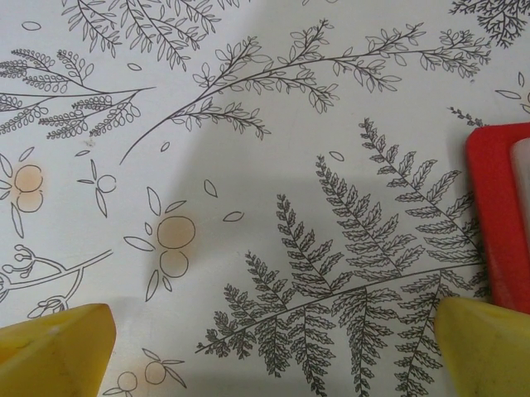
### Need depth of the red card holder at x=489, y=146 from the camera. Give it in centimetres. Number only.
9.8

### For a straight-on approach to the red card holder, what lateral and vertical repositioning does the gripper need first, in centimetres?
6.6 to the right; 4.4 up

